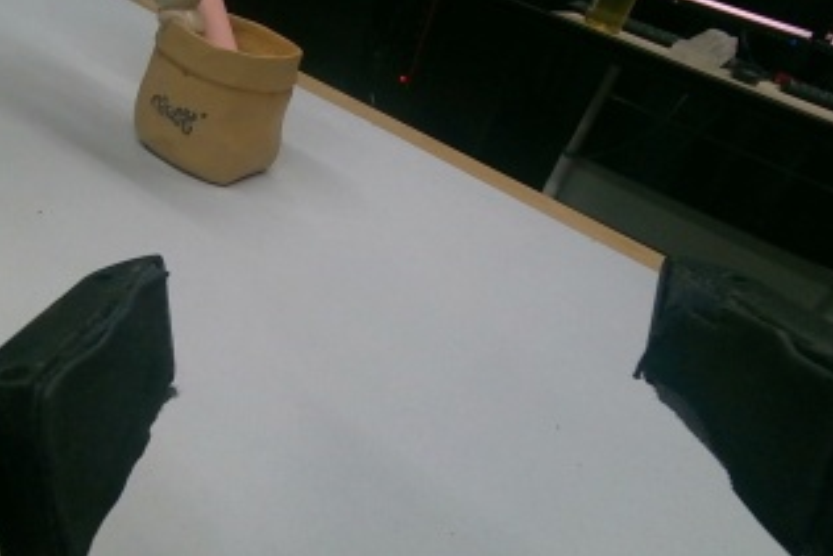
How broad is the tan sack-shaped pot at column 214, row 93 (centimetres)? Answer in a sentence.
The real width of the tan sack-shaped pot at column 214, row 93 is roughly 7.6cm.
